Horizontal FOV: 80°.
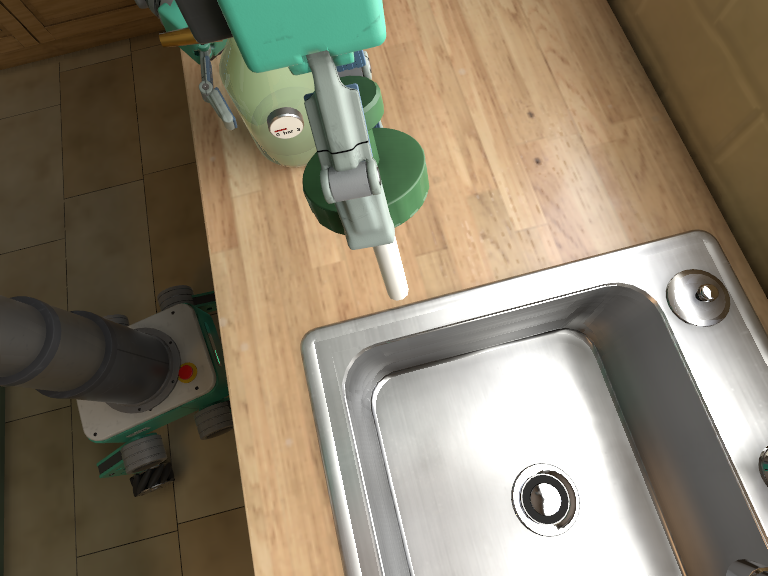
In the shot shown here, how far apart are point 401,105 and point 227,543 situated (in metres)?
1.281

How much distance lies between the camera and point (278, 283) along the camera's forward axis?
55.9 centimetres

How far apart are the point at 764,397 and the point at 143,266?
166.4cm

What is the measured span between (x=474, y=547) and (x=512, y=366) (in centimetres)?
25.0

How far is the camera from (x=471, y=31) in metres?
0.657

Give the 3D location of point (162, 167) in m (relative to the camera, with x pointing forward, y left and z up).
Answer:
(1.698, 0.824, 0.448)

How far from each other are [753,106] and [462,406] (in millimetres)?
491

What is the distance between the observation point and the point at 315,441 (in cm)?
50.1

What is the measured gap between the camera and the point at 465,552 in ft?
2.000

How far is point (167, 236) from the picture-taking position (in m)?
1.610

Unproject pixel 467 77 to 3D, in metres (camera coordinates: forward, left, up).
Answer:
(0.633, -0.116, 0.292)

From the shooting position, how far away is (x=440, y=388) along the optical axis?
67.5cm

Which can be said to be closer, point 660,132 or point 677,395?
point 677,395

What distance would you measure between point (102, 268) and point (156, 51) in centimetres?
94.4

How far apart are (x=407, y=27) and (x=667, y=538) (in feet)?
2.588

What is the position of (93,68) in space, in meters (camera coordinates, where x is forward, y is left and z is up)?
(1.861, 1.184, 0.895)

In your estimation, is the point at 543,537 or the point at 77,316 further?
the point at 77,316

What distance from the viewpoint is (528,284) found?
53.6 centimetres

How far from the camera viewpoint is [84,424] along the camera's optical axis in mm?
1031

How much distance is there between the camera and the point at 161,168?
169.7 cm

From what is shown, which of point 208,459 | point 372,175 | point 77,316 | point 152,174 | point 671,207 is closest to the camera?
point 372,175

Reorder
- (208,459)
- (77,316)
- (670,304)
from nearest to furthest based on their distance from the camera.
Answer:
(670,304) → (77,316) → (208,459)

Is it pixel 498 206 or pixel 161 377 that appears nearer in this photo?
pixel 498 206
